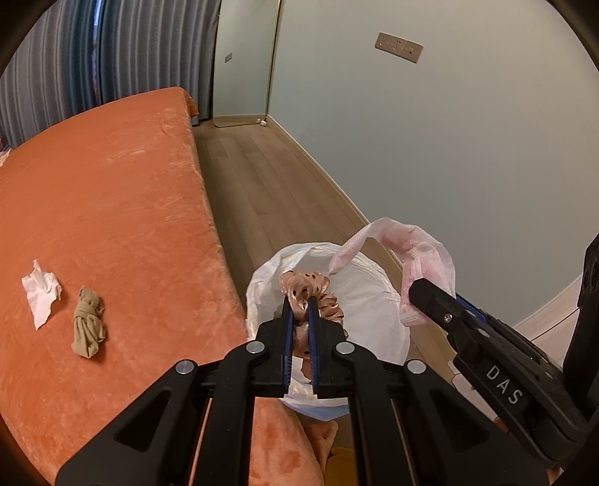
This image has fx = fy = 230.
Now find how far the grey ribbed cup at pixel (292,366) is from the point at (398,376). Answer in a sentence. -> This photo doesn't show any grey ribbed cup.
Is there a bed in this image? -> Yes
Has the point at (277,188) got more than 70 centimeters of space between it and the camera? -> Yes
